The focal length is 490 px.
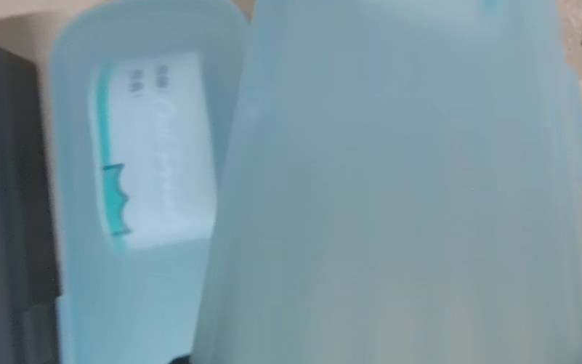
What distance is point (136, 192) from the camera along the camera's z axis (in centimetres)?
19.3

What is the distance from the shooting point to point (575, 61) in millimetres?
171

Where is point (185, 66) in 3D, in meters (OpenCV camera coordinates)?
(-0.037, -0.041, 0.190)

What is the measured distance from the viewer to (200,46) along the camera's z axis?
189 millimetres

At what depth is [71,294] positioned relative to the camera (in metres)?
0.197

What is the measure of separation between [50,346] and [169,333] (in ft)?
0.135

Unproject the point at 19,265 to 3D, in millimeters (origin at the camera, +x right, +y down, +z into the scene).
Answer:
(-90, 25, 197)

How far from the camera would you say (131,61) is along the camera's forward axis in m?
0.194

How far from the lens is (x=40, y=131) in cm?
21.5

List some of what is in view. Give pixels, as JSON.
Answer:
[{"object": "blue case", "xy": [408, 132]}]

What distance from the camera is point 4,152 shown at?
0.198m

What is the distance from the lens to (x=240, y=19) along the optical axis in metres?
0.188
